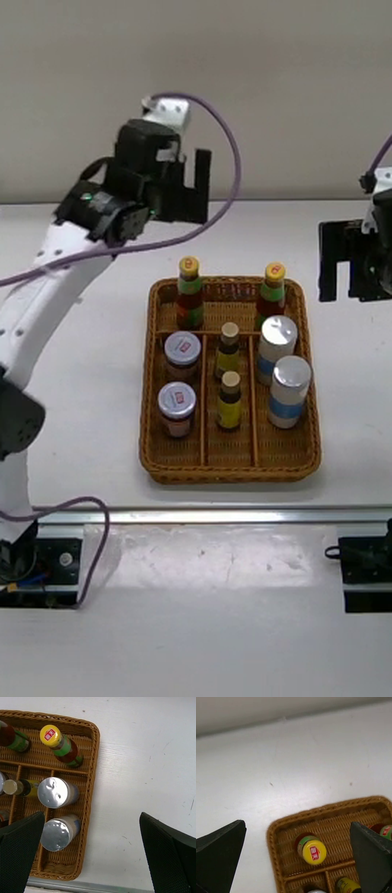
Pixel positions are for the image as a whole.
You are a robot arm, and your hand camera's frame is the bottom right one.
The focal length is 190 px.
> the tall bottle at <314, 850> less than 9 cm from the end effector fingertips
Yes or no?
no
